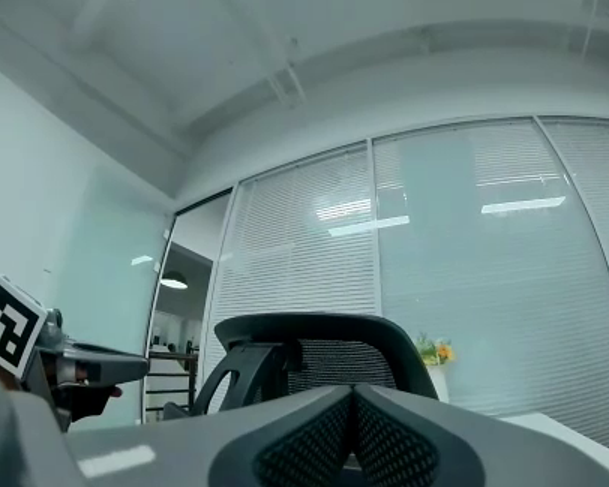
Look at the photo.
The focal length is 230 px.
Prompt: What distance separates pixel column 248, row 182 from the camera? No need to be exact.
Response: 1.8 m

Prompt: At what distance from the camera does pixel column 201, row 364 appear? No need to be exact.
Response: 1.3 m

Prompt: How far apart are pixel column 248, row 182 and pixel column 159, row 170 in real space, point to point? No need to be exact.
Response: 1.2 m

